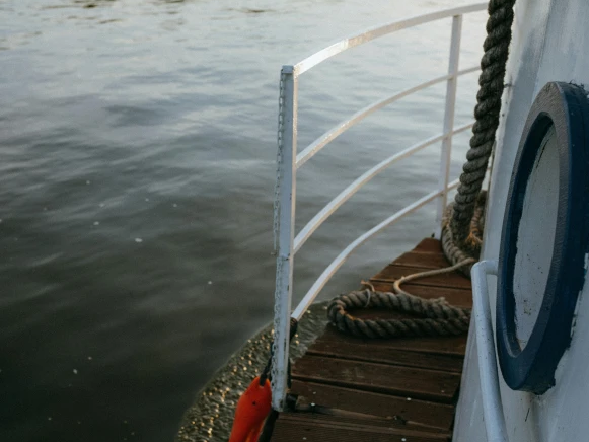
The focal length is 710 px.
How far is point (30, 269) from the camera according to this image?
5.20 metres

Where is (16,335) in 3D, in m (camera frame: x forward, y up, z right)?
(4.35, -0.70, -1.70)

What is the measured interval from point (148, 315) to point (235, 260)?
1008 mm

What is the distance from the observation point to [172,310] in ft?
15.6

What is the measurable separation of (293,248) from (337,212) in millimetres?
4354

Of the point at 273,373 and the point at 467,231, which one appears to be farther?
the point at 467,231

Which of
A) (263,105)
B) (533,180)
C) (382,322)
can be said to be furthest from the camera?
(263,105)

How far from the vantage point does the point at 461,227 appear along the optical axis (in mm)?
3140

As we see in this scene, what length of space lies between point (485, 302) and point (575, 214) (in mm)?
340

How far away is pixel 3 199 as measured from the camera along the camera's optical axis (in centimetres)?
634

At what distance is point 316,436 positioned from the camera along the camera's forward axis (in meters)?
2.41

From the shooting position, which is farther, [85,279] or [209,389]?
[85,279]

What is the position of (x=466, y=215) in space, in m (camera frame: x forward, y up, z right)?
(2.99, 0.02, 0.72)

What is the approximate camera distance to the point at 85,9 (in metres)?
14.5

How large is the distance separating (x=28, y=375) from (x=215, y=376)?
104 centimetres

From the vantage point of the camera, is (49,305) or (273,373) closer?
(273,373)

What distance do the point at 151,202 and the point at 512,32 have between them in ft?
15.2

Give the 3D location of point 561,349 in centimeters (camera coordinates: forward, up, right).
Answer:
(81, -15, 30)

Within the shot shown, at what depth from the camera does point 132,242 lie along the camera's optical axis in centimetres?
568

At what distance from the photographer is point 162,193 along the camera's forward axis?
22.0 ft

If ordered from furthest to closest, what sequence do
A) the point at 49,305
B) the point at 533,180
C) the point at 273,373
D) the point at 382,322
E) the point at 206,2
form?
the point at 206,2
the point at 49,305
the point at 382,322
the point at 273,373
the point at 533,180

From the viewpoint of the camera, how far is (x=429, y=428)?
249 cm

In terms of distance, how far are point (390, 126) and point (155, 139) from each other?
2.91 metres
